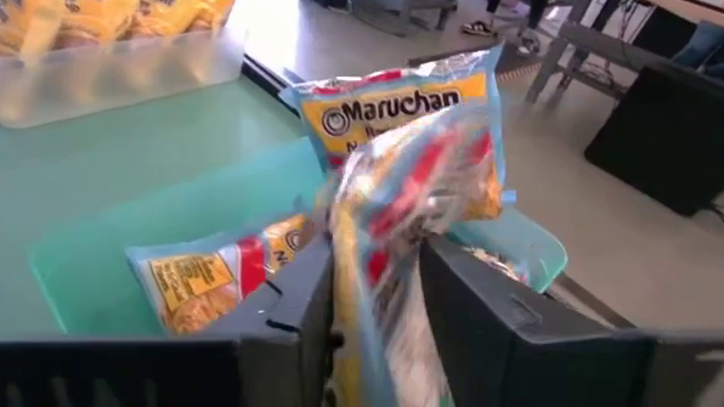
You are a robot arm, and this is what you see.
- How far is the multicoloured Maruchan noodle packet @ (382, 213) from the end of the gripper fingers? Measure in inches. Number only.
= 0.5
